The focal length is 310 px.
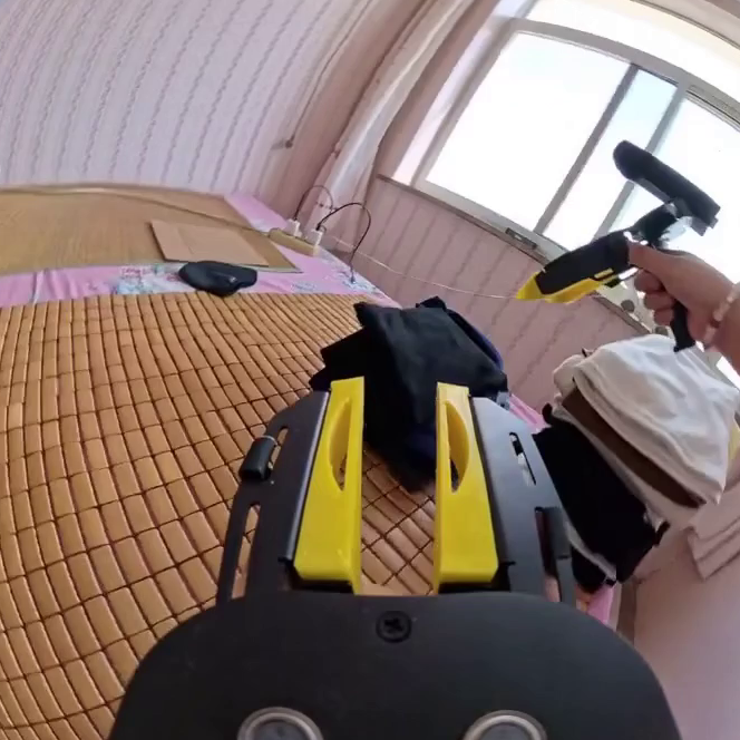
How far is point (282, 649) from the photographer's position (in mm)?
41

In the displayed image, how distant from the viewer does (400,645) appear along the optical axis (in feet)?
0.13

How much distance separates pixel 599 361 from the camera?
16.52 inches

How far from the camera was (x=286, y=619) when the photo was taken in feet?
0.15

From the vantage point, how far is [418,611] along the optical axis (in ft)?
0.15

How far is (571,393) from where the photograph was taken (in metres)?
0.45

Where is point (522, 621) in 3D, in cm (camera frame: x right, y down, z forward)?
(2.6, 4.6, 4.1)

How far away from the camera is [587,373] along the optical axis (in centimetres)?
42.7

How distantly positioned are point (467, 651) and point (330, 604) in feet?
0.09

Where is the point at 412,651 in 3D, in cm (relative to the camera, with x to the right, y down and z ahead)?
(0.6, 4.8, 4.0)

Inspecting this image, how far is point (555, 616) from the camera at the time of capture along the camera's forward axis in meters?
0.04

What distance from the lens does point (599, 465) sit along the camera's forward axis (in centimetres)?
43.3

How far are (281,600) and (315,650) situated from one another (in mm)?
12

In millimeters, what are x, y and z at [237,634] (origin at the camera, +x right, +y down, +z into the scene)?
(-26, 48, 43)
